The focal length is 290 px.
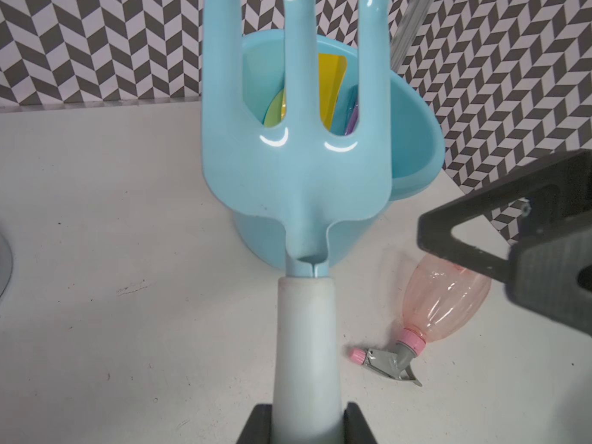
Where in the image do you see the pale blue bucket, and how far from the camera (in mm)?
(418, 149), 312 mm

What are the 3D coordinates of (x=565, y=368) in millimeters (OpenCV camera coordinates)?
(390, 199, 417)

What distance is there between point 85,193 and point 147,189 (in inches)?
2.70

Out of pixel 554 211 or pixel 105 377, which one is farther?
pixel 105 377

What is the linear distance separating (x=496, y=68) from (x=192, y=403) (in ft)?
2.32

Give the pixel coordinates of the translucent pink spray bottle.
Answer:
(444, 300)

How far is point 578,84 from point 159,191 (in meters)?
0.65

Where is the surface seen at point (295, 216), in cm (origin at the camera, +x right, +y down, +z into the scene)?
(0.0, -0.1, 10.3)

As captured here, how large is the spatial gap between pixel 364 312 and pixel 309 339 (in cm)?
31.0

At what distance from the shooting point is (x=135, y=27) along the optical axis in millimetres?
422

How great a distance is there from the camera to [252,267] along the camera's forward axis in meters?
0.35

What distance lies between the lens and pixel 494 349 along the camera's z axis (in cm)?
39.9

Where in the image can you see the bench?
[78, 283]

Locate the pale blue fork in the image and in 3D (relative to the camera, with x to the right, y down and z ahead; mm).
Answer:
[296,171], at (0, -17, 109)

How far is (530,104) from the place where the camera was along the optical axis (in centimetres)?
53.9

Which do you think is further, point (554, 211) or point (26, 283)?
point (26, 283)

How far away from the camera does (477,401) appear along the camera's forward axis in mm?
346

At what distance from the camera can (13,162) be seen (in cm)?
33.8

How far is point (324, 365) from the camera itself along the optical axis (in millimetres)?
77

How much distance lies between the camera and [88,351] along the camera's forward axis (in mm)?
252

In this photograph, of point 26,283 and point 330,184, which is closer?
point 330,184
